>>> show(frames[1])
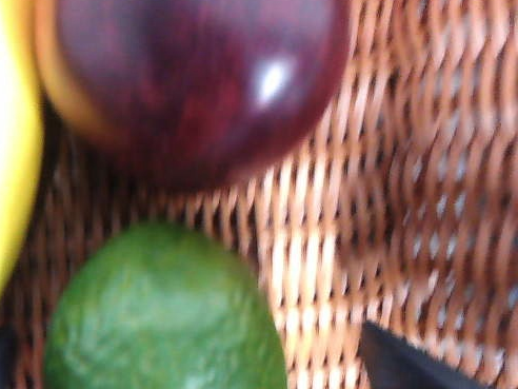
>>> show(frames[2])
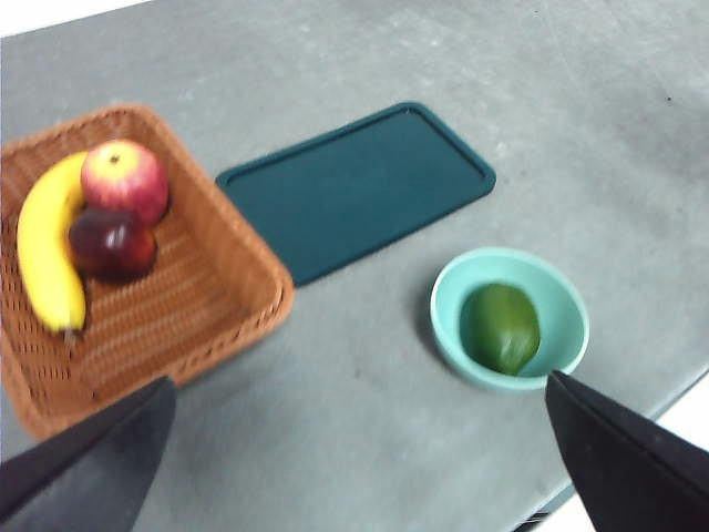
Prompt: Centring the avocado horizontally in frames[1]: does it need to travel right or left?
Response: right

